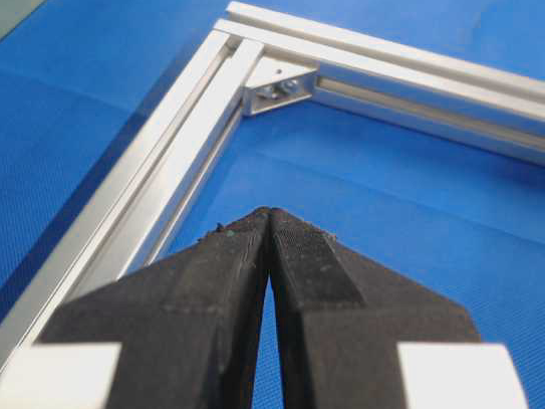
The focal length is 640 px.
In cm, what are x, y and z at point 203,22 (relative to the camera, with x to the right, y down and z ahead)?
(-3.5, -9.3, 32.4)

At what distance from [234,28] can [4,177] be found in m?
0.117

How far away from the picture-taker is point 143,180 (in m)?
0.230

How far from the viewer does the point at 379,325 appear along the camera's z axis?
7.4 cm

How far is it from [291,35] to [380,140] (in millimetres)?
62

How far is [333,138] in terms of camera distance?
0.273 meters

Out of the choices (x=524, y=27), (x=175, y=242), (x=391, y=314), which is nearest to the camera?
(x=391, y=314)

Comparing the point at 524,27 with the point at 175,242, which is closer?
the point at 175,242

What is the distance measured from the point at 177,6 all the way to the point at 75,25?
2.09 inches

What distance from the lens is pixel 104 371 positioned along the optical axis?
6.7cm

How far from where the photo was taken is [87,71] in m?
0.292

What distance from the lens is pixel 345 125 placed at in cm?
27.9

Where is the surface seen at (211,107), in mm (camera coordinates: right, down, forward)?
(-24, -39, 253)

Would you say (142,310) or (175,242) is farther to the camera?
(175,242)

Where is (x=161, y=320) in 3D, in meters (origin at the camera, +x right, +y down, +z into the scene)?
(-0.013, 0.014, 0.075)

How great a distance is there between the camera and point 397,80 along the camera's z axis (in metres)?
0.265

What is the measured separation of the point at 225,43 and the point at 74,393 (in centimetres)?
23.3

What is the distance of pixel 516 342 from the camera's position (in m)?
0.214

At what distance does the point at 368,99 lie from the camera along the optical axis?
276 mm

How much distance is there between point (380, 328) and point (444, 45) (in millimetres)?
279

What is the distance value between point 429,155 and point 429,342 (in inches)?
8.20

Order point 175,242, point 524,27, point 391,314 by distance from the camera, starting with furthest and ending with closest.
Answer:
point 524,27 → point 175,242 → point 391,314

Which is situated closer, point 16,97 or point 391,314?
point 391,314
